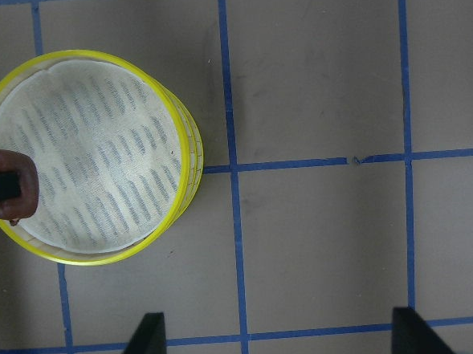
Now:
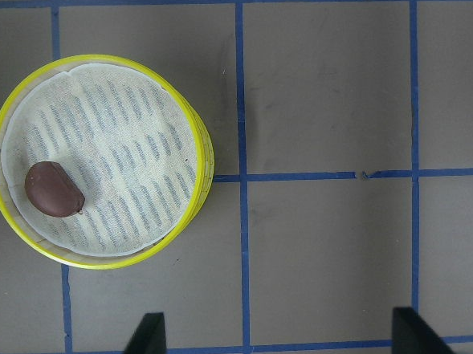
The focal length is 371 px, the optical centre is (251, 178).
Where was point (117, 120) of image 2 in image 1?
[101, 115]
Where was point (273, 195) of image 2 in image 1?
[264, 184]
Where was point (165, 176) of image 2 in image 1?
[152, 170]
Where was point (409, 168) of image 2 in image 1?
[402, 151]
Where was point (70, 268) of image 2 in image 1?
[64, 265]
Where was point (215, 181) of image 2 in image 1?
[206, 172]
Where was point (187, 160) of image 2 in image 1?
[173, 153]
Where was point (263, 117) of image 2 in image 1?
[250, 106]
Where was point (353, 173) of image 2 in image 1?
[345, 159]
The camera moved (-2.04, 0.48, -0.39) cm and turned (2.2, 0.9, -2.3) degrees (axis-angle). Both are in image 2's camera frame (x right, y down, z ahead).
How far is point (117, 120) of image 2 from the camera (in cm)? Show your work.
In image 1: (101, 115)
Lens distortion: small
Corrected for the turn = (101, 115) rotated by (-2.2, -0.9, 2.3) degrees = (97, 123)
Disparity in x = 97 - 117 = -20 px
Pixels from centre = 97 - 251 = -154 px
Depth = (focal length * move right - pixels from centre * move ahead) / disparity = (371 * (-2.04) - (-154) * (-0.39)) / (-20) = (-756.84 - 60.06) / (-20) = -816.9 / (-20) = 40.8 cm
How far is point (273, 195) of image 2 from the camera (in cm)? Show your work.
In image 1: (264, 184)
Lens distortion: small
Corrected for the turn = (264, 184) rotated by (-2.2, -0.9, 2.3) degrees = (258, 199)
Disparity in x = 258 - 273 = -15 px
Pixels from centre = 258 - 251 = 7 px
Depth = (focal length * move right - pixels from centre * move ahead) / disparity = (371 * (-2.04) - 7 * (-0.39)) / (-15) = (-756.84 - (-2.73)) / (-15) = -754.11 / (-15) = 50.3 cm
